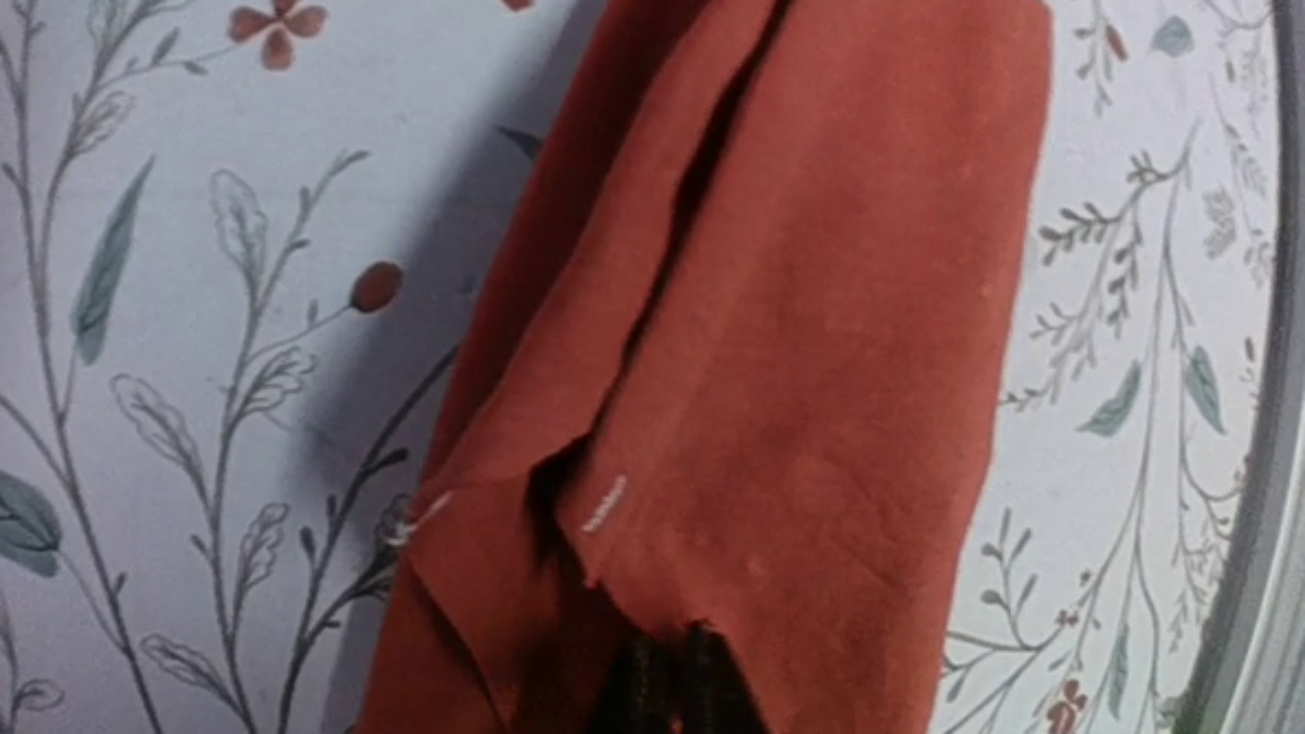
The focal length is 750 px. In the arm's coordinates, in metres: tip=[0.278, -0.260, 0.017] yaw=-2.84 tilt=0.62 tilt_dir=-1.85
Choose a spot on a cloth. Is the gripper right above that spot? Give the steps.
Cloth: pixel (717, 414)
Going straight down, the gripper lands at: (635, 619)
Gap right in the picture: about 0.007 m
Gap up in the picture: about 0.035 m
Picture right, in the arm's axes = (cos(yaw), sin(yaw)) = (cos(-2.84), sin(-2.84)) = (-0.955, -0.297)
Picture up, in the arm's axes = (-sin(yaw), cos(yaw)) = (0.297, -0.955)
Move = gap right * picture right + gap up * picture up = 0.007 * (-0.955, -0.297) + 0.035 * (0.297, -0.955) = (0.004, -0.036) m
Goal = tip + move = (0.278, -0.260) + (0.004, -0.036) = (0.282, -0.296) m
Distance to move = sqrt(0.004^2 + (-0.036)^2) = 0.036 m
Lined up (within 0.02 m)? 0.036 >= 0.02, so no
